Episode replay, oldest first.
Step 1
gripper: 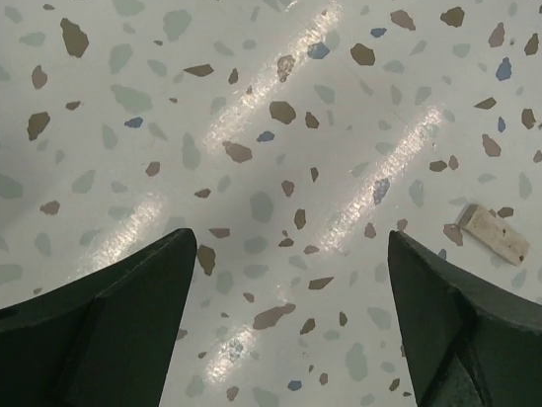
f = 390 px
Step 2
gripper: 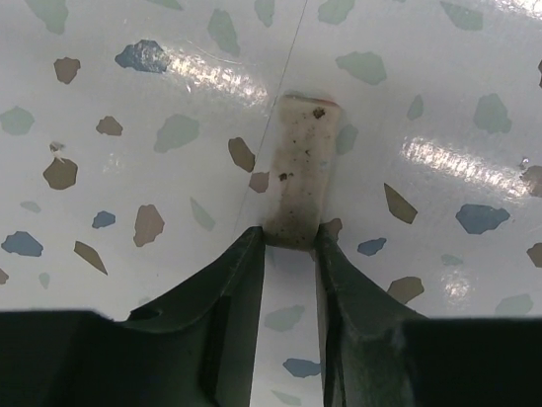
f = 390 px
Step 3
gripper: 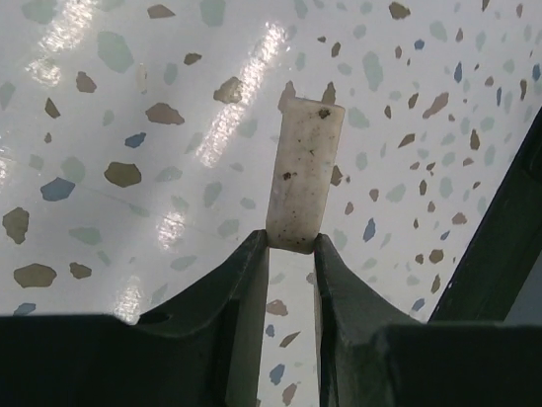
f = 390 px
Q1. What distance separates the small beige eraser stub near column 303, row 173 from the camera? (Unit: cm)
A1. approximately 13.3 cm

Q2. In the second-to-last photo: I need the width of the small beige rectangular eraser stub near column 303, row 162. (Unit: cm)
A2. approximately 2.0 cm

